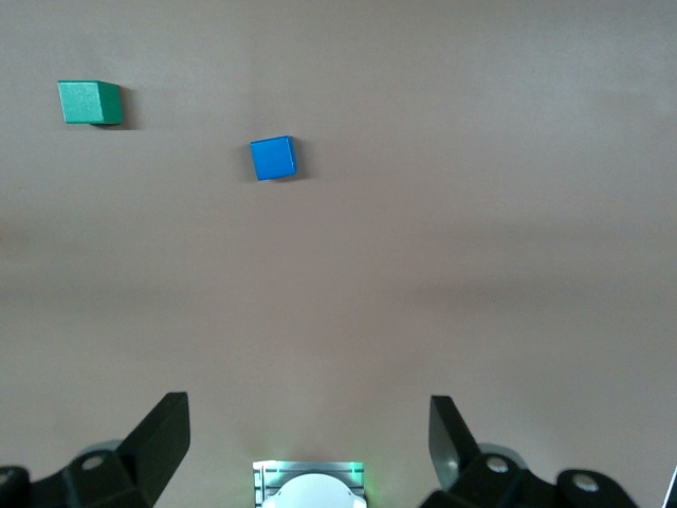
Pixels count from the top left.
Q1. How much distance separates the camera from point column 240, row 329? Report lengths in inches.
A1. It's 25.2 in away.

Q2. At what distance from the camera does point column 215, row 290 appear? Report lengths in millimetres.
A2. Looks like 621 mm.

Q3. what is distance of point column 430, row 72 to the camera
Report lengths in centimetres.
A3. Depth: 54.1 cm.

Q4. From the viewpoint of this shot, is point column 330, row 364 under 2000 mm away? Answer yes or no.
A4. yes

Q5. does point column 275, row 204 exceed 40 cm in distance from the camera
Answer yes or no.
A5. yes

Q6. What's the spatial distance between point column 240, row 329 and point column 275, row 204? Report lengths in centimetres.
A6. About 20.6 cm, straight-line.

